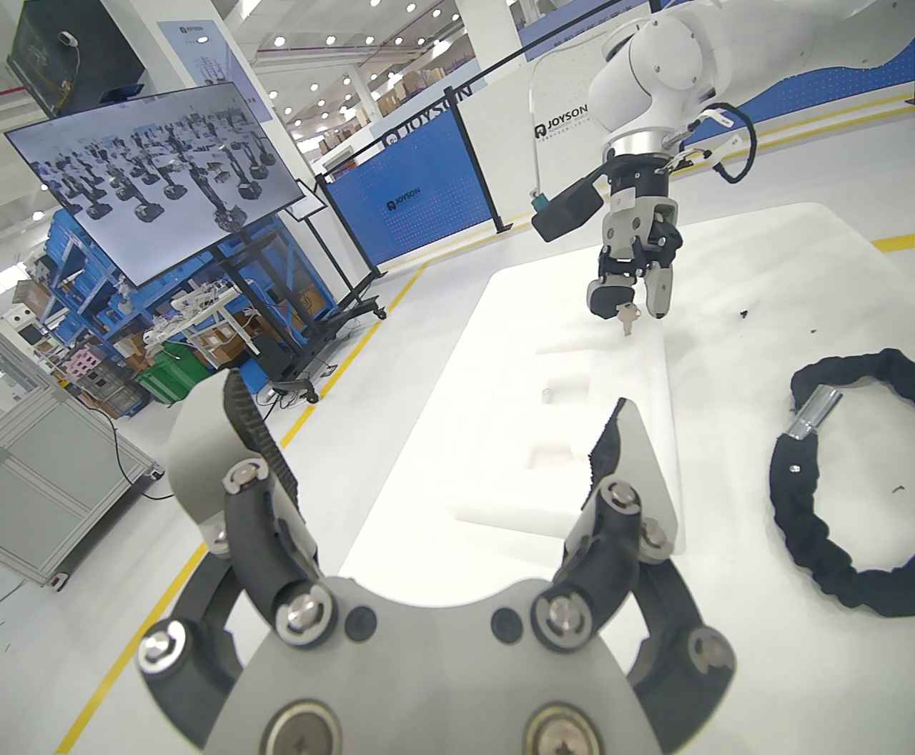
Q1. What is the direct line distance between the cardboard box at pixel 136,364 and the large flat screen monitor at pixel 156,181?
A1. 334.8 centimeters

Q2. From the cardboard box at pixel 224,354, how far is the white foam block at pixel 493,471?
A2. 310.4 centimeters

